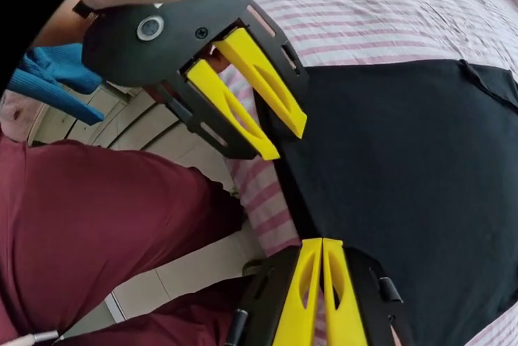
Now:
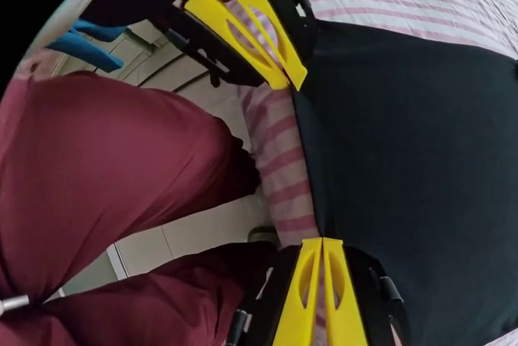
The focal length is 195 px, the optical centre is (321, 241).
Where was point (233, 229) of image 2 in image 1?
[226, 266]
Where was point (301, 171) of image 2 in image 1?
[281, 202]
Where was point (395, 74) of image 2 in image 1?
[347, 106]
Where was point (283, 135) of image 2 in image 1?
[262, 174]
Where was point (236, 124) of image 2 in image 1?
[215, 169]
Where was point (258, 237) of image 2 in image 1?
[251, 270]
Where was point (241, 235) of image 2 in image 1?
[235, 271]
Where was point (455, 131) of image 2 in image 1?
[407, 143]
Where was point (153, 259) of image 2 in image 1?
[151, 305]
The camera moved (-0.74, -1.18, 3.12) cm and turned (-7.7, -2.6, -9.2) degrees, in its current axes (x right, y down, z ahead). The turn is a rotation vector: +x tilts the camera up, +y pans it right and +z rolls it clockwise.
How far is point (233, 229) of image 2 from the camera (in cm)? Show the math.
Same point in image 1: (226, 266)
Lens distortion: too large to triangulate
Depth: about 77.5 cm
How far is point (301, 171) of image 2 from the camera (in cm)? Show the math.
Same point in image 1: (281, 202)
Lens distortion: small
With the camera's turn undone = (281, 202) rotated by (7.7, 2.6, 9.2) degrees = (298, 169)
Shift in x = 298 - 301 = -3 px, too small to triangulate
Depth: about 18.8 cm
